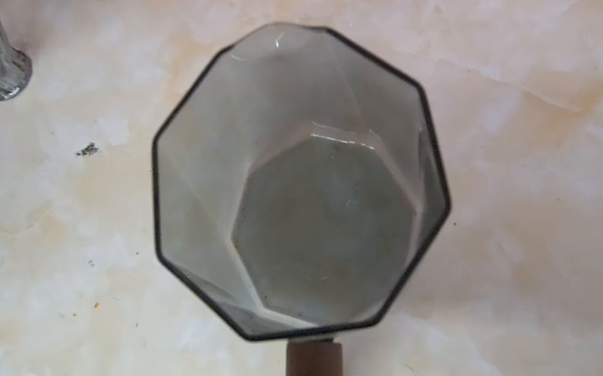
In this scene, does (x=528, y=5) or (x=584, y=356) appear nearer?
(x=584, y=356)

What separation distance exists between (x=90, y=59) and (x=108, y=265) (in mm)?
116

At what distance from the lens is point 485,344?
0.184 meters

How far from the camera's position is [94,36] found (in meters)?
0.249

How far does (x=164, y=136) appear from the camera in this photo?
0.394ft

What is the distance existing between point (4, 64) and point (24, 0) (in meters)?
0.059

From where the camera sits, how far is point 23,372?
0.210 metres

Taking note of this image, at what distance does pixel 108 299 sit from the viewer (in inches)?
8.35

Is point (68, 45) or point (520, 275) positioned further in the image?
point (68, 45)

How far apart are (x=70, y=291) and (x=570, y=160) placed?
0.252 meters

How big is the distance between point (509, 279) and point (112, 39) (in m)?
0.246

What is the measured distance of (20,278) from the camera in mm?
221

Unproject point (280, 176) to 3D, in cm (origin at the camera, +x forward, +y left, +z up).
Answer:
(21.3, 1.1, 0.6)

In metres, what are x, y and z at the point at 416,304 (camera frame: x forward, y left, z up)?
(0.191, -0.051, -0.049)

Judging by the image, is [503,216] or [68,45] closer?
[503,216]

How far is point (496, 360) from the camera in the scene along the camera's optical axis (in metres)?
0.182

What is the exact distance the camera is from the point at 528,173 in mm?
197

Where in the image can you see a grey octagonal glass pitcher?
(303, 181)
